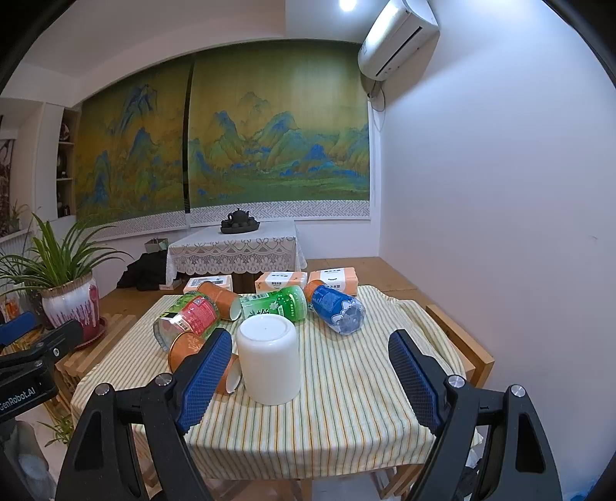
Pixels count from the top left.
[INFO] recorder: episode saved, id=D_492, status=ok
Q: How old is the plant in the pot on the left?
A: The photo can't show how old the plant is.
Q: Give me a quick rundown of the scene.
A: A table with a striped cloth holds a white container, a blue-labelled bottle and several cups or containers lying on their sides, with black gripper fingers in the foreground. Behind it are a lace-covered table with a dark teapot-like item and blinds painted with blue-green mountains. A potted plant sits on the left and a white air conditioner hangs at the upper right.
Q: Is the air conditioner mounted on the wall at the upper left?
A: No, it's at the upper right.
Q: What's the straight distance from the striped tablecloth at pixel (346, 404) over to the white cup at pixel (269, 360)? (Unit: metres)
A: 0.114m
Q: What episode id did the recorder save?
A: The saved episode id is D_492.
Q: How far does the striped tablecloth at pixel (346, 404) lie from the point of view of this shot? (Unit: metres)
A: 0.252m
